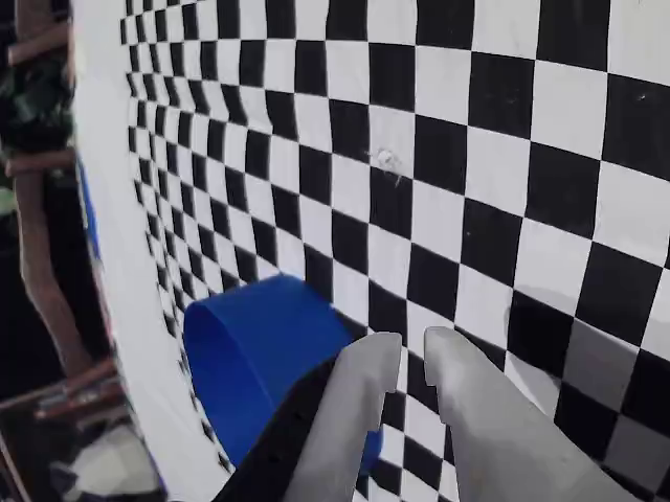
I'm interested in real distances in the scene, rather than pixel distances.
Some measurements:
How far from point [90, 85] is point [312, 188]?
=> around 13.9 inches
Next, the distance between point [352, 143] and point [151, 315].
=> around 13.1 inches
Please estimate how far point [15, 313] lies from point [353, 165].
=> around 41.8 inches
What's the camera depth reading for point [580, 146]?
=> around 4.8 inches
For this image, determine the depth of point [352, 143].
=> around 7.3 inches
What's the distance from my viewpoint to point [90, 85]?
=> around 17.4 inches
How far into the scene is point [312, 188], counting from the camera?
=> around 8.3 inches
